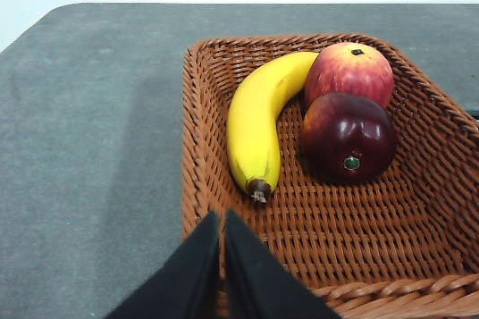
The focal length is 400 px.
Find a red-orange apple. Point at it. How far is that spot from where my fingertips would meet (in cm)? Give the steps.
Where the fingertips would meet: at (225, 222), depth: about 12.3 cm
Red-orange apple: at (350, 71), depth: about 31.6 cm
Forward = object depth - fingertip depth = 31.6 - 12.3 = 19.3 cm
Right of the fingertips: about 9.9 cm
Down from the fingertips: about -7.1 cm
Straight-line distance = sqrt(forward^2 + right^2 + down^2) = sqrt(19.3^2 + 9.9^2 + (-7.1)^2) = 22.8 cm
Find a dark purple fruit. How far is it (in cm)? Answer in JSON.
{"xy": [348, 138], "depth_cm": 27.0}
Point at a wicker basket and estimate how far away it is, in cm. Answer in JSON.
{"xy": [430, 178], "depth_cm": 28.3}
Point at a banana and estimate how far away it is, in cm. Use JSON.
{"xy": [256, 124], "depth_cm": 29.3}
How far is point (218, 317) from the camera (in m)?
0.177
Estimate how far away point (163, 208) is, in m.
0.291
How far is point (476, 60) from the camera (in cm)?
50.6
